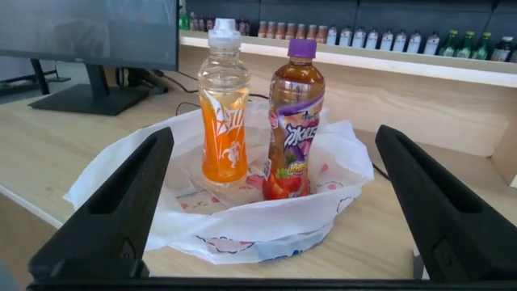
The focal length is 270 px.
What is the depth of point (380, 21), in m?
1.851
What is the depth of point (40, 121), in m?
0.614
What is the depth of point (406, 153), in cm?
9.9
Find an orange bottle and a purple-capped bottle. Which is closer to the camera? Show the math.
Orange bottle: pixel (224, 113), depth ≈ 33.5 cm
Purple-capped bottle: pixel (295, 121), depth ≈ 29.7 cm
Compare the depths: 29.7 < 33.5
Closer: purple-capped bottle
